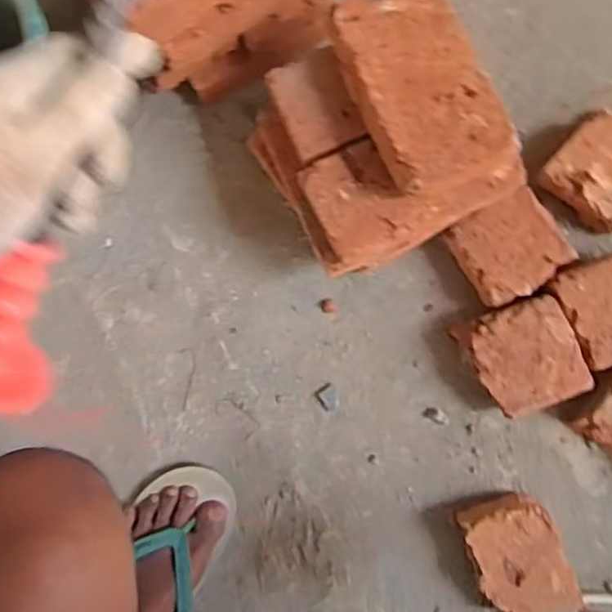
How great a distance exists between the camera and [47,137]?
0.890ft

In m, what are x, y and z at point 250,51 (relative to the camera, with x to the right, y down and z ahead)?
(-0.066, -0.294, 0.690)

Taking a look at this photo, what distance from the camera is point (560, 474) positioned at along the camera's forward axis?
70.9 centimetres

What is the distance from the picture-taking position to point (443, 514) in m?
0.708

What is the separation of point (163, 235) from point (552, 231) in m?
0.437

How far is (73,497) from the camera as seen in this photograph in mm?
307

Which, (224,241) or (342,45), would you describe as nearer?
(342,45)

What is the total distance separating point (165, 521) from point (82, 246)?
13.12 inches

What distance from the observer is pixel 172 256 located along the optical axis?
0.744 metres

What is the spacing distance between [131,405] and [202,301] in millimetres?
146

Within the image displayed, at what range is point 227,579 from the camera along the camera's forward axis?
0.694 meters

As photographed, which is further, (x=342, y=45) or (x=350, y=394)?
(x=350, y=394)

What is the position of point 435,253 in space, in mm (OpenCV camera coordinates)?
(146, -64, 741)

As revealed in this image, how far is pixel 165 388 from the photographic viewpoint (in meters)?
0.733

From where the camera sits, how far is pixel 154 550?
2.195ft

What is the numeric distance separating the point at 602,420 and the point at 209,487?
41.0 cm

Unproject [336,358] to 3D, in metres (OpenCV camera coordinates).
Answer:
(0.030, 0.056, 0.730)

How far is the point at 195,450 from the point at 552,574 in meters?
0.376

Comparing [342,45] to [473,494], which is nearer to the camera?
[342,45]

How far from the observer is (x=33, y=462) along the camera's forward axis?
0.327m

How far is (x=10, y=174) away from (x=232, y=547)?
552mm
